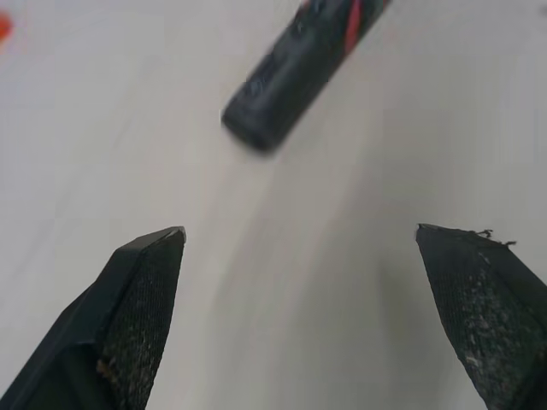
> What is the distance between the camera and the spot at pixel x=280, y=272?
16.7 centimetres
> What is the depth value of the spot at pixel x=305, y=299?
15.7 centimetres
> how far between the spot at pixel x=305, y=299 and the spot at pixel x=280, y=272
1.8 centimetres
> Is the spot at pixel x=274, y=339 more remote from the camera than the spot at pixel x=118, y=290? Yes or no?
yes
